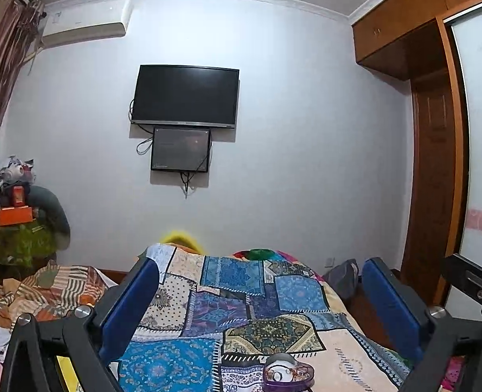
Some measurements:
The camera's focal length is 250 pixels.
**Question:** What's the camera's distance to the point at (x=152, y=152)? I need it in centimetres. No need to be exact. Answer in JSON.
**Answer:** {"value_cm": 155}

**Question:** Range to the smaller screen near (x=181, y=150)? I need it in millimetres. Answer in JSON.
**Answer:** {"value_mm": 1579}

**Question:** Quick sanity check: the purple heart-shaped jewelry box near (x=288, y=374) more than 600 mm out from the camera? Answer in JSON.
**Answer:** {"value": false}

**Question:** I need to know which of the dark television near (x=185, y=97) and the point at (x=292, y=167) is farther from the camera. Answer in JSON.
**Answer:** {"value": "point at (x=292, y=167)"}

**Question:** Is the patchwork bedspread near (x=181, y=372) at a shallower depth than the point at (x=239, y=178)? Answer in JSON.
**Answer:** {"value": true}

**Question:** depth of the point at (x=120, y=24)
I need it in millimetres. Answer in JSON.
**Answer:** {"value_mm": 1360}

